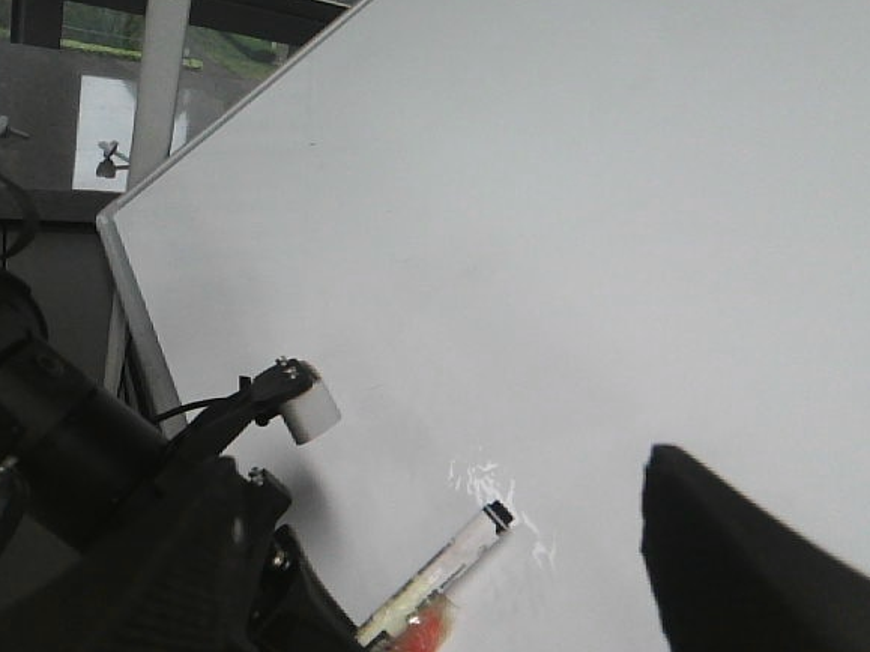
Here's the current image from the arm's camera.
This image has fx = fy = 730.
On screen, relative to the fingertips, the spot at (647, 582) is lower.
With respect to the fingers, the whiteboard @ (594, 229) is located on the right.
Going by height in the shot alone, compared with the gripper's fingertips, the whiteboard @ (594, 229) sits higher.
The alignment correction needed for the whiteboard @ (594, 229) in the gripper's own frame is 96 millimeters right and 49 millimeters down.
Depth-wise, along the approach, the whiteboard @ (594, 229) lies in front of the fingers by 352 millimeters.
